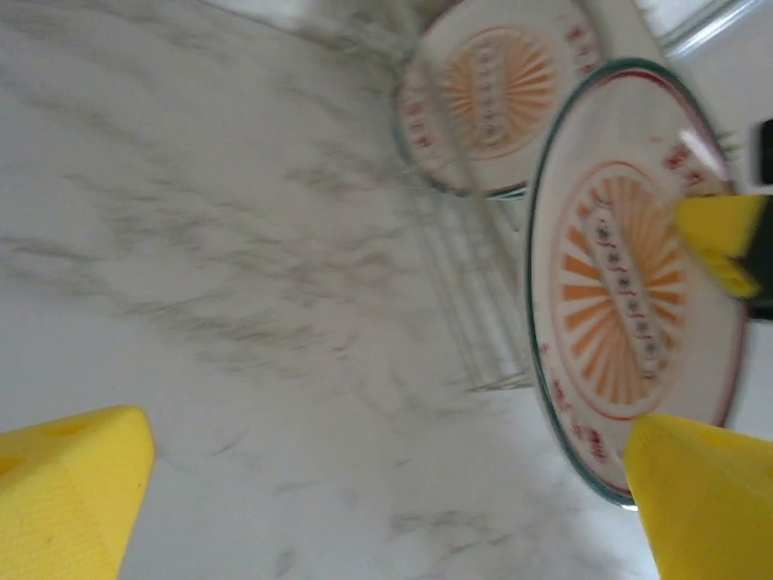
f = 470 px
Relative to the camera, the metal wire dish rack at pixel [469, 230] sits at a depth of 52.5 cm.
